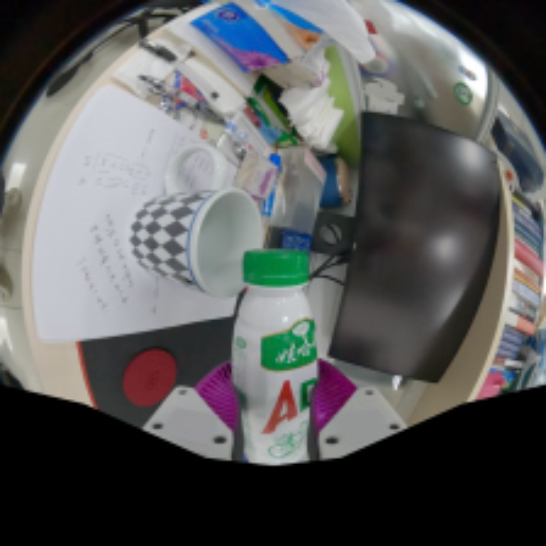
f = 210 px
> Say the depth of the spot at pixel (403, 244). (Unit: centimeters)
About 35.0 cm
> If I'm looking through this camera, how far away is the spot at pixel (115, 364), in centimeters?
About 16.1 cm
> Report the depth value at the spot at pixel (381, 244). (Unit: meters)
About 0.372 m
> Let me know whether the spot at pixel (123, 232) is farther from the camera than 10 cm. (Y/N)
Y
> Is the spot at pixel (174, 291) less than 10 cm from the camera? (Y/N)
N
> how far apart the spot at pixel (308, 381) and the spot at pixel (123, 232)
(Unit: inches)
About 7.1 in
